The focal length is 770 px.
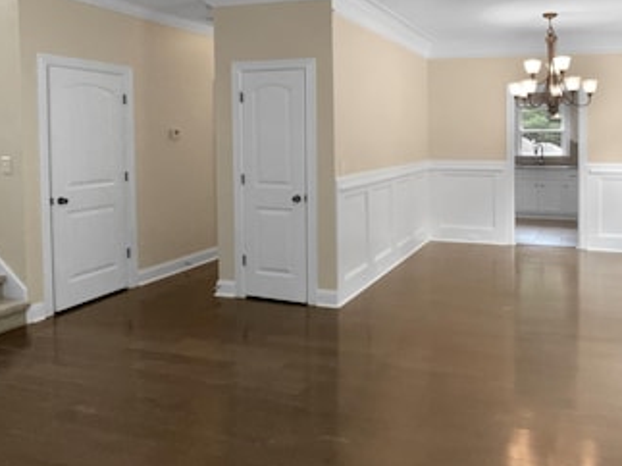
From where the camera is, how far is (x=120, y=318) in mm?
6003

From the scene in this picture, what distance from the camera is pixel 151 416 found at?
3.86 metres

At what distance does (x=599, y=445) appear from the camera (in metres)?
3.48

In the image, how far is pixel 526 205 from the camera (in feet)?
42.0

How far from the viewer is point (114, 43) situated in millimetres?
6789

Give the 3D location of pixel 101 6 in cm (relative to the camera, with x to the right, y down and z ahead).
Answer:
(-177, -190, 657)

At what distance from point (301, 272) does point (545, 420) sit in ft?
10.2

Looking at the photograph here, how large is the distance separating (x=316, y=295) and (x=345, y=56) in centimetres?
203

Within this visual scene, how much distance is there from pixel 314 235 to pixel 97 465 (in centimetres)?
349

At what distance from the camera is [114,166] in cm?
683

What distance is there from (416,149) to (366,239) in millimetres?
2660

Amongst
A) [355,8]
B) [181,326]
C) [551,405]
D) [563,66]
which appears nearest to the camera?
[551,405]

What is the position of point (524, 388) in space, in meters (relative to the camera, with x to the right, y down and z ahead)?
(1.20, 0.87, 4.30)

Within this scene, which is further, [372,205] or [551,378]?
[372,205]

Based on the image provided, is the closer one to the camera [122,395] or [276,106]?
[122,395]

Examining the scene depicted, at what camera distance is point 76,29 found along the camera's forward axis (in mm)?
6320

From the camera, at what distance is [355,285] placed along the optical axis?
22.7 feet

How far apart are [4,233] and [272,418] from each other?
311 cm

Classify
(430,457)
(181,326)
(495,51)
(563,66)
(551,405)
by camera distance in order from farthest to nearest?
(495,51) > (563,66) > (181,326) > (551,405) > (430,457)

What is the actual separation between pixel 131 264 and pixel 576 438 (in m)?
4.64

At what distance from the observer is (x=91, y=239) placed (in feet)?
21.5

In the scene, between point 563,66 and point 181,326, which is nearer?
point 181,326

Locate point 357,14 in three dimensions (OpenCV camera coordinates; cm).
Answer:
(40, -191, 687)
